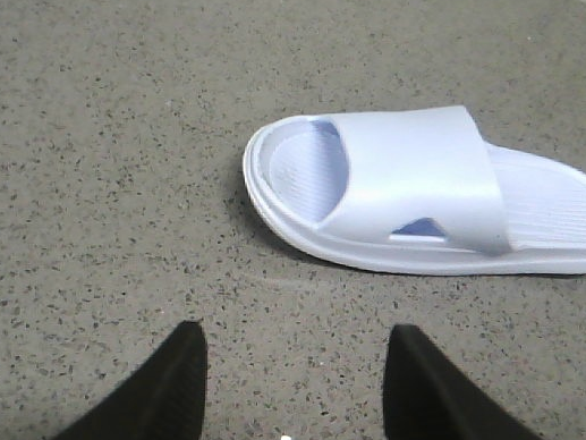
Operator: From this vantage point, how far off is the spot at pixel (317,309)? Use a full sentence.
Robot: Looking through the camera, the spot at pixel (317,309) is about 27.1 cm away.
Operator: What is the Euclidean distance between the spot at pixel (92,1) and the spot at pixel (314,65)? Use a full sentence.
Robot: Taking depth into account, the spot at pixel (92,1) and the spot at pixel (314,65) are 14.9 cm apart.
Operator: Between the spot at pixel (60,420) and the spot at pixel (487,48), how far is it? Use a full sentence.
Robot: The distance of the spot at pixel (487,48) from the spot at pixel (60,420) is about 43.1 cm.
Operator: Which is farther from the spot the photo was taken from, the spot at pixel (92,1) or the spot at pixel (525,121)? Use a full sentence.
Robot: Between the spot at pixel (92,1) and the spot at pixel (525,121), the one lying at greater depth is the spot at pixel (525,121).
